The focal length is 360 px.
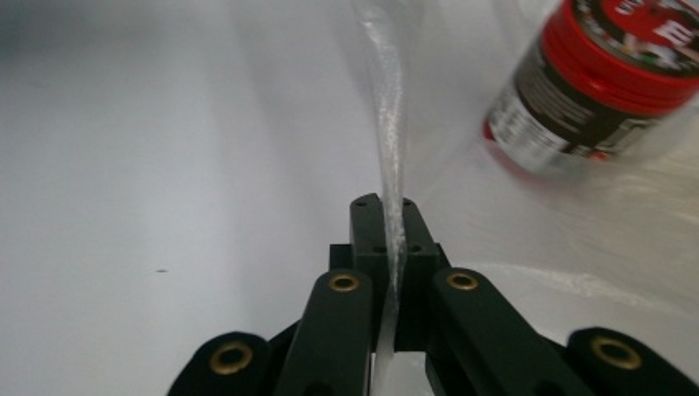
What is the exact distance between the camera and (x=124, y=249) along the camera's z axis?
14.9cm

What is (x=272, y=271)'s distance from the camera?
0.499 feet

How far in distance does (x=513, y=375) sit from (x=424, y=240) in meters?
0.038

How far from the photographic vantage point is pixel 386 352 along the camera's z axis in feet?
0.258

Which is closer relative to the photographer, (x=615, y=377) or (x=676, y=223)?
(x=615, y=377)

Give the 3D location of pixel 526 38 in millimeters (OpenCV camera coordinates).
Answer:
(126, -112, 252)

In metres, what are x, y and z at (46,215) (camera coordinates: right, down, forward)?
(-0.129, 0.008, 0.152)

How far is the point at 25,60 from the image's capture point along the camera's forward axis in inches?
7.43

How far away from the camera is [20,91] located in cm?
17.9

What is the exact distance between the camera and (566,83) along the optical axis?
0.144 meters

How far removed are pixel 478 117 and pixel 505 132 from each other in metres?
0.031

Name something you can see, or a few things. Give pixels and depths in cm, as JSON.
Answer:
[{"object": "jar", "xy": [610, 81], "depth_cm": 13.3}]

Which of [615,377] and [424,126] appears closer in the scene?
[615,377]

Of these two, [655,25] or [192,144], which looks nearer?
[655,25]

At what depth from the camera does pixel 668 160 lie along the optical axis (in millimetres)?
208

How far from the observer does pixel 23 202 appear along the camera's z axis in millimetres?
153

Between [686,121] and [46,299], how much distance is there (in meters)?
0.350

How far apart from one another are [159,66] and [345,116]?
0.107m
